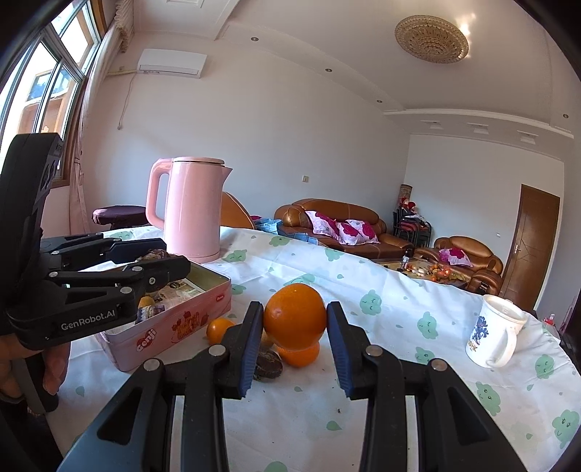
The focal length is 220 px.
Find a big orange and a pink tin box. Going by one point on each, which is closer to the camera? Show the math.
Big orange: at (295, 313), depth ~ 11.0 cm
Pink tin box: at (131, 346), depth ~ 15.9 cm
Depths: 11.0 < 15.9
Closer: big orange
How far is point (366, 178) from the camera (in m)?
3.629
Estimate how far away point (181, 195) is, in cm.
42.2
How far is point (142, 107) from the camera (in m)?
1.638
